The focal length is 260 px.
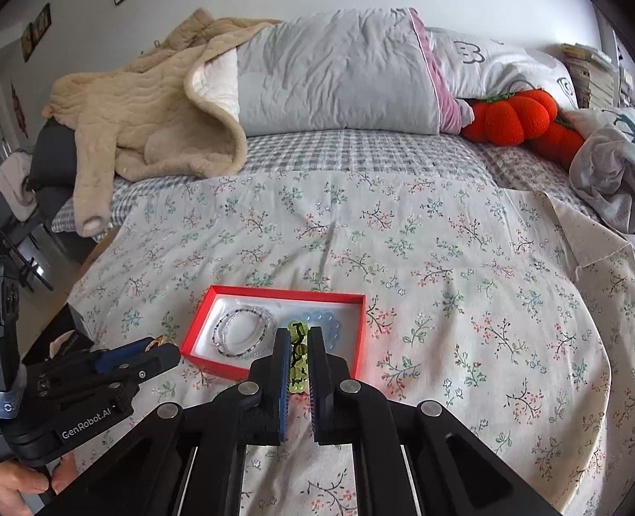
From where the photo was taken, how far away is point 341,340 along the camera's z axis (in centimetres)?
23.5

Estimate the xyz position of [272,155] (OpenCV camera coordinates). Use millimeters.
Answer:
(-102, -242, 580)

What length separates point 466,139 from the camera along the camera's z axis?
654 mm

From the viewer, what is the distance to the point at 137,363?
0.126m

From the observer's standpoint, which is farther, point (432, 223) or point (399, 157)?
point (399, 157)

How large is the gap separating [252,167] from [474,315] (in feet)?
1.646

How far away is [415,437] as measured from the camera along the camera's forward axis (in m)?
0.060

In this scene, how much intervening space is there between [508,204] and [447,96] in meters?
0.356

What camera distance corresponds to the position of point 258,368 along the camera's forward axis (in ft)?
0.292

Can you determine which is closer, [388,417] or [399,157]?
[388,417]

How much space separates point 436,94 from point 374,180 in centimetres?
34.7

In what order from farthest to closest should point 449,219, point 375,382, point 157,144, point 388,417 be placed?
point 157,144
point 449,219
point 375,382
point 388,417

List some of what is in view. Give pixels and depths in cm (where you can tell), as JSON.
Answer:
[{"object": "orange plush", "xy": [517, 117]}, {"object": "red box", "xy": [216, 291], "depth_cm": 29.8}, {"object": "beige blanket", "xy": [145, 108], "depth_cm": 71.1}, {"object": "pale blue bead bracelet", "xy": [327, 320]}, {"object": "green bead bracelet", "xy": [297, 359]}]

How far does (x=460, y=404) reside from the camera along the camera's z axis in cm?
20.3

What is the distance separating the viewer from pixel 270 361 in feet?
0.304

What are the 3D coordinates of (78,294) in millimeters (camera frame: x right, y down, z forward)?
(-520, 74, 391)

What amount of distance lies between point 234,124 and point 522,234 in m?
0.621

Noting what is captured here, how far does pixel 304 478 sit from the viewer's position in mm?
173
